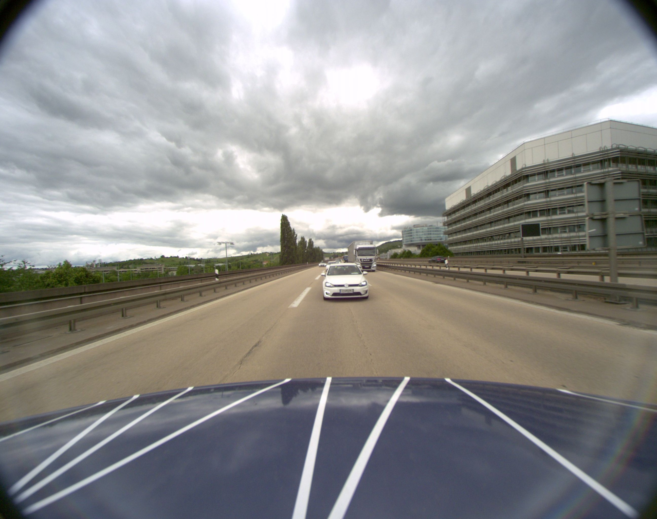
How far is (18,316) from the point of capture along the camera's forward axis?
5205 mm

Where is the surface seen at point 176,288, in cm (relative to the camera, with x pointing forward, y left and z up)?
(1055, 700, -121)

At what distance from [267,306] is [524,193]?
68.0 m

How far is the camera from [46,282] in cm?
3081

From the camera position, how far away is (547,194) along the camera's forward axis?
52.7 meters

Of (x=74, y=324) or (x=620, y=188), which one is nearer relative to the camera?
(x=74, y=324)

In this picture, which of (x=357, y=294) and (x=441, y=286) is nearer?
(x=357, y=294)

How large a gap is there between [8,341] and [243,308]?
5178 mm

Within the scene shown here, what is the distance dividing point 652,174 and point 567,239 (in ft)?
76.3

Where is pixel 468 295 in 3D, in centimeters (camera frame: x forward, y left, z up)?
(950, -571, -137)

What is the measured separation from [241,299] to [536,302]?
444 inches

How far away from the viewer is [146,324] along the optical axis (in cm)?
649

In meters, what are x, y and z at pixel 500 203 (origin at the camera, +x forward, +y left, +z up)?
(65.84, -48.62, 16.58)

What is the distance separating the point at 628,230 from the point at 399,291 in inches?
285

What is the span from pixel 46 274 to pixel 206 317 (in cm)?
4108

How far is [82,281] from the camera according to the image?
3261cm

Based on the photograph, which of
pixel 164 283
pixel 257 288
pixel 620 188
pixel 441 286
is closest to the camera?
pixel 620 188

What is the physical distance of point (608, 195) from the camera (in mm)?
6018

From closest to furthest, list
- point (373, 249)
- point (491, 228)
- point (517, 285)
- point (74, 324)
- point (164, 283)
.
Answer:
point (74, 324) → point (517, 285) → point (164, 283) → point (373, 249) → point (491, 228)

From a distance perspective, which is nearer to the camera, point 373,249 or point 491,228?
point 373,249

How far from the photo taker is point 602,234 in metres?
6.20

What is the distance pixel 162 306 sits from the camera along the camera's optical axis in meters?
9.33

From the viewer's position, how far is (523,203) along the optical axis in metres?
56.5
